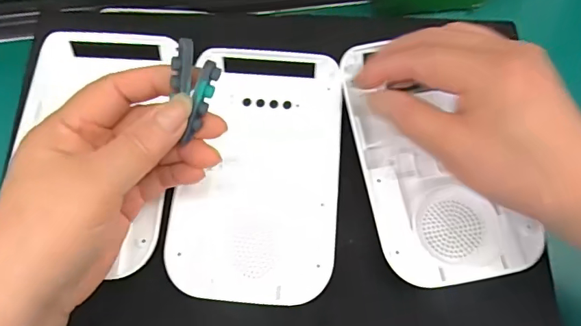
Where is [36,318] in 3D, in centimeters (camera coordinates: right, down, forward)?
(-11.0, 6.8, 20.4)

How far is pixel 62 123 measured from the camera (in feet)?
0.700

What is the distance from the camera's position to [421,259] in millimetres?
272

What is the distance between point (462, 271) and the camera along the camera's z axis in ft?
0.883

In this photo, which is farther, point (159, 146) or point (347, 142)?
point (347, 142)

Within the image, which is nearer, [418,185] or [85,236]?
[85,236]

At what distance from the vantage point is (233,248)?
27.7 centimetres

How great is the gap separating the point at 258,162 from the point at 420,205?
10.5 centimetres

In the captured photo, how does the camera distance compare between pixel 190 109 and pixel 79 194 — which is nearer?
pixel 79 194

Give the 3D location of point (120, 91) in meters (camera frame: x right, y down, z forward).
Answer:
(-0.082, -0.035, 0.227)

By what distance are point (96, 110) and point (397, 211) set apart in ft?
0.574

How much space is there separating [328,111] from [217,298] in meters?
0.133

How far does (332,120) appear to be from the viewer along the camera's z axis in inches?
11.79

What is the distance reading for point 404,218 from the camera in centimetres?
28.1

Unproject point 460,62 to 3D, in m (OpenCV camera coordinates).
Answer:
(0.079, -0.047, 0.218)

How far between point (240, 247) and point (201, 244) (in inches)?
0.90

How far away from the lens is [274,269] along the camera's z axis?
272 mm

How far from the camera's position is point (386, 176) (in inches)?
11.33

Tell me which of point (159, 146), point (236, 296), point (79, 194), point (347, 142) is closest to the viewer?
point (79, 194)

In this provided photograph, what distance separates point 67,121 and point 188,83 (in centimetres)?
5.7

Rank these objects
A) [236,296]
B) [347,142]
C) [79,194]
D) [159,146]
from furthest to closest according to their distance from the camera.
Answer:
1. [347,142]
2. [236,296]
3. [159,146]
4. [79,194]

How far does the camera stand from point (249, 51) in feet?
1.018

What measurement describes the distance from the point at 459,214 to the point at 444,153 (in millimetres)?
82
